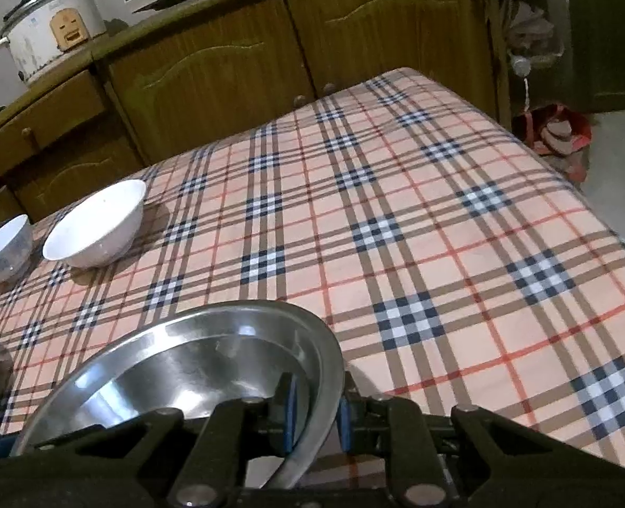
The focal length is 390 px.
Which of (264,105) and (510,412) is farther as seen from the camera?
(264,105)

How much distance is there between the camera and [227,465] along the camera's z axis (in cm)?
6.2

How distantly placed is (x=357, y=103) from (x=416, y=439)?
0.584 metres

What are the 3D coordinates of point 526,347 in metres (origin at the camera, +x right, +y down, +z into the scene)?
(0.131, 0.055, 0.209)

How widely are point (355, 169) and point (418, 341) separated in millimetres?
243

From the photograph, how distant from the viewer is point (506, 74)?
719mm

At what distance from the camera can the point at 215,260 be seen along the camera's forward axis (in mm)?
371

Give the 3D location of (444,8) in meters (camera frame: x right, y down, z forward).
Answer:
(0.252, -0.478, 0.616)

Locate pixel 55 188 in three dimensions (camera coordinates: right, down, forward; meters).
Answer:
(-0.619, -0.173, 0.796)

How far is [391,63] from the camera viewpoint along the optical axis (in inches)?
27.09

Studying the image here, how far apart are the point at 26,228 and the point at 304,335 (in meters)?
0.545

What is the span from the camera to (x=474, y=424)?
0.250ft

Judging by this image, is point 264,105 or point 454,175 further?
point 264,105

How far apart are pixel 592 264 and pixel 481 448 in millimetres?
239

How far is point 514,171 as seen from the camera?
0.336m

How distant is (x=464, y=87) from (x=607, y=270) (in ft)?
2.032

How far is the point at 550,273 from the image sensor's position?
0.792 ft

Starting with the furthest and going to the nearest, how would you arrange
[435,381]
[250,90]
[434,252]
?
[250,90], [434,252], [435,381]

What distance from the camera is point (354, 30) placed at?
0.648 m

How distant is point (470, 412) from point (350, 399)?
3.4 centimetres

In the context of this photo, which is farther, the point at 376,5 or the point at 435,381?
the point at 376,5

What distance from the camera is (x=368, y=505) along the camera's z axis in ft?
0.168

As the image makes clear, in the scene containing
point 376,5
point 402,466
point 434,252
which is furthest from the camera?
point 376,5
